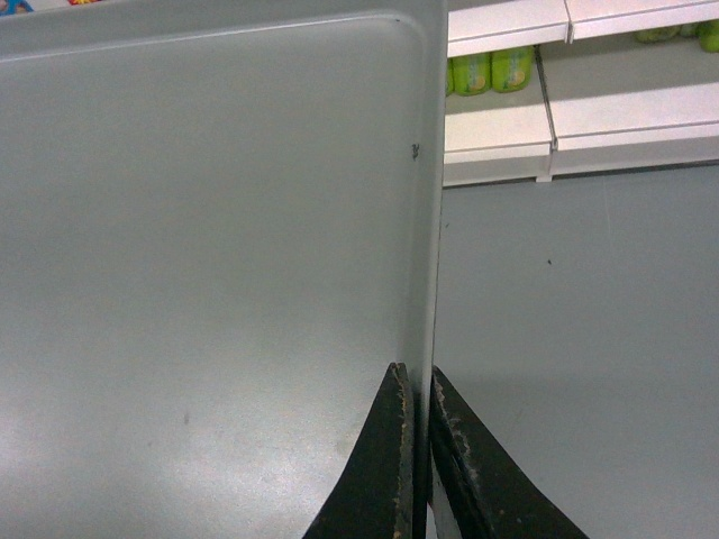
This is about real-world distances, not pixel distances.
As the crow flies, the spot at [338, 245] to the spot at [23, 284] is 0.109 m.
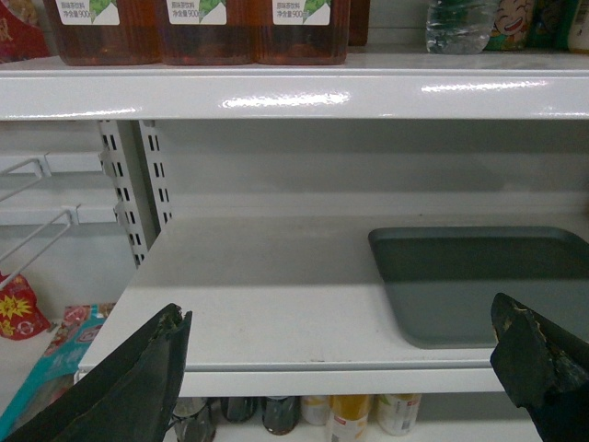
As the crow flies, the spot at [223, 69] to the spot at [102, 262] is 0.600 m.
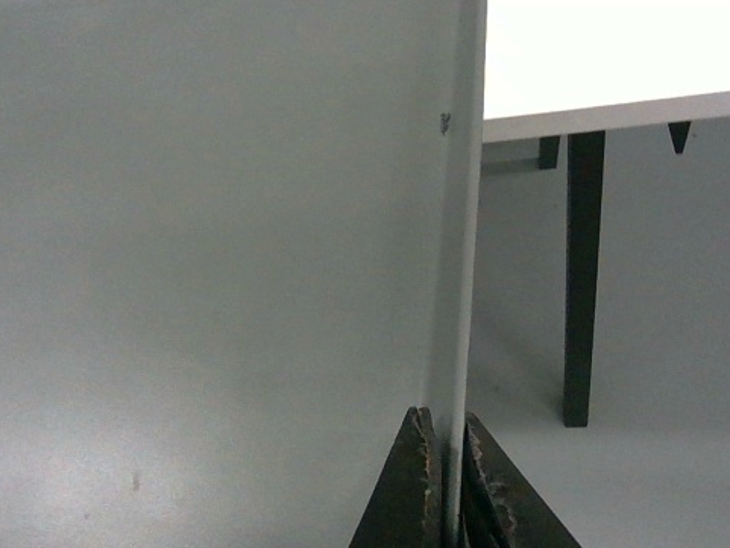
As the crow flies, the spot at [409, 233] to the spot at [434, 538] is 0.071 m.
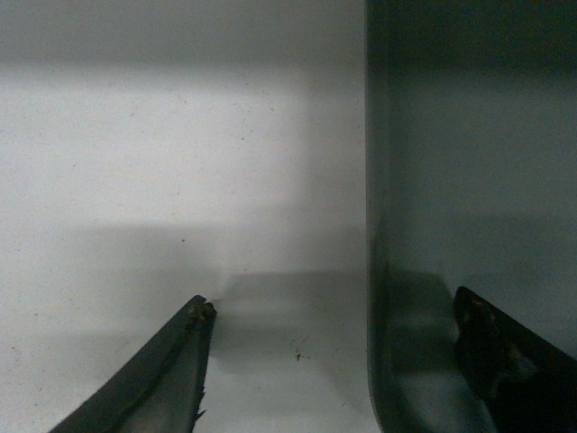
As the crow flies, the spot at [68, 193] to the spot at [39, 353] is 0.047 m.
